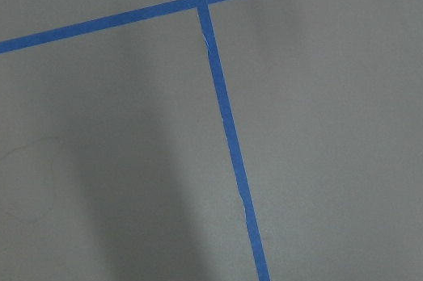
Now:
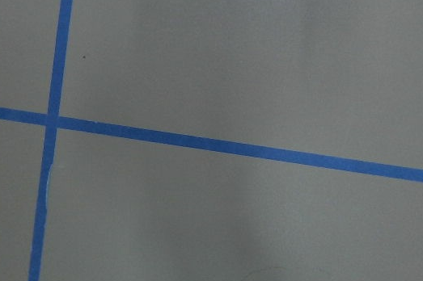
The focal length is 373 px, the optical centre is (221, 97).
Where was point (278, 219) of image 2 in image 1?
[1, 109]
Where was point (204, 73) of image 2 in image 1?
out of view
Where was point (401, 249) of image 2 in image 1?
[112, 94]
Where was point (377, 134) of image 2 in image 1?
[49, 4]
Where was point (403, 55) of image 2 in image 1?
out of view
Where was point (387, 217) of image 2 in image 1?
[88, 71]
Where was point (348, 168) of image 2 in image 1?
[39, 42]
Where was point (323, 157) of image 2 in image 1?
[14, 41]
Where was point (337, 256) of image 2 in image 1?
[62, 121]
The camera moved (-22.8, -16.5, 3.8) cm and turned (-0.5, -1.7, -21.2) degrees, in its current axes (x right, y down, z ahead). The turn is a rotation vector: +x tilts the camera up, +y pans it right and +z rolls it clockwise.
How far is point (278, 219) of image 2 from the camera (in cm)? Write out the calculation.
Same point in image 1: (1, 109)
Lens distortion: small
Without the rotation = (1, 109) rotated by (0.5, 1.7, 21.2) degrees = (26, 29)
Parallax in x = 26 − 278 = -252 px
Pixels from centre = 26 − 221 = -195 px
Depth = (focal length × move right − pixels from centre × move ahead) / parallax = (373 × (-22.8) − (-195) × 3.8) / (-252) = (-8504.4 − (-741)) / (-252) = -7763.4 / (-252) = 30.8 cm
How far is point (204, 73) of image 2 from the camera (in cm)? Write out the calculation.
Same point in image 1: out of view, so can't triangulate
Depth by eye ≈ 30.5 cm
